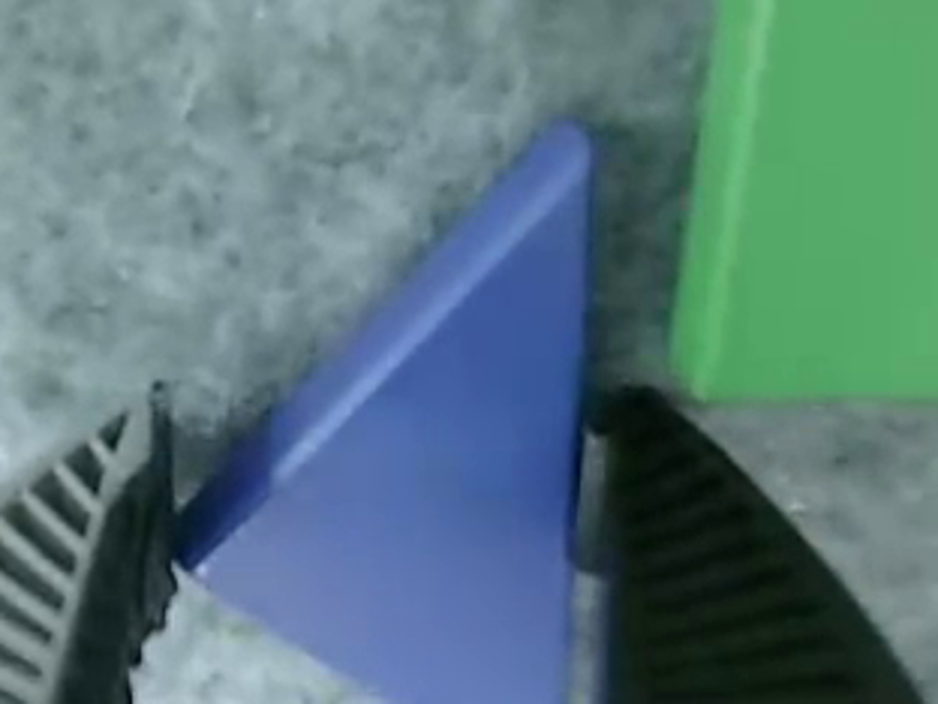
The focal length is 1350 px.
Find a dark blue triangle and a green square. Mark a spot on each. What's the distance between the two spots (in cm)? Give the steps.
Dark blue triangle: at (437, 500), depth: about 11.5 cm
Green square: at (936, 169), depth: about 10.3 cm
Gap in the image plane: about 4.5 cm
Depth gap = 11.5 - 10.3 = 1.2 cm
Total distance = sqrt(gap in the image plane^2 + depth gap^2) = sqrt(4.5^2 + 1.2^2) = 4.7 cm
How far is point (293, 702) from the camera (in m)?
0.134
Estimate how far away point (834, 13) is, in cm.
9.8
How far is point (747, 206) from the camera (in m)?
0.104
